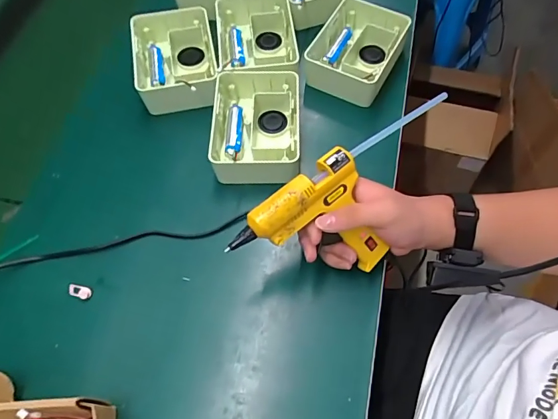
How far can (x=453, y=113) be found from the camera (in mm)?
1060

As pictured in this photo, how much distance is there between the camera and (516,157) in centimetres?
104.1

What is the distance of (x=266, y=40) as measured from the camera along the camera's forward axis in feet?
2.042

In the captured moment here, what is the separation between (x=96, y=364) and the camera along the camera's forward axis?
42.6 centimetres

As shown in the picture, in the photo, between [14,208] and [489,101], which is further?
[489,101]

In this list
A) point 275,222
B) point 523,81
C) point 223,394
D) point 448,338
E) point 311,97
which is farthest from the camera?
point 523,81

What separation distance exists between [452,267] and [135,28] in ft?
1.730

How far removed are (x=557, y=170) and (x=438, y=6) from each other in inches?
22.23

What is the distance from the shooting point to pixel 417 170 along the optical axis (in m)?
1.116

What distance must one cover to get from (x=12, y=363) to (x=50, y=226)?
0.158 metres

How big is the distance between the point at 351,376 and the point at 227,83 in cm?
38.4

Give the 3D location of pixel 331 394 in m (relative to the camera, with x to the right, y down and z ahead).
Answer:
(0.053, 0.183, 0.404)

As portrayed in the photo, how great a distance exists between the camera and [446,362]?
464 millimetres

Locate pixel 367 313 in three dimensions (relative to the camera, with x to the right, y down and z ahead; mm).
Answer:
(95, 111, 432)

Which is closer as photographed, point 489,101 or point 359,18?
point 359,18

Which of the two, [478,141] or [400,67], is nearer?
[400,67]

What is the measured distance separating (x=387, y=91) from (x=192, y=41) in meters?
0.290

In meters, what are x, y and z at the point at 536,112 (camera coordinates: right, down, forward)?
(0.654, -0.246, 1.004)

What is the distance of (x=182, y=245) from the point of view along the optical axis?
0.486 m

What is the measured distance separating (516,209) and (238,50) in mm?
421

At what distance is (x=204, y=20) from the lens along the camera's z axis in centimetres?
60.3

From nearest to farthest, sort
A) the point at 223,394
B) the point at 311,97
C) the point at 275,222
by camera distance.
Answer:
the point at 275,222 → the point at 223,394 → the point at 311,97

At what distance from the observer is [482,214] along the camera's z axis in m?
0.416
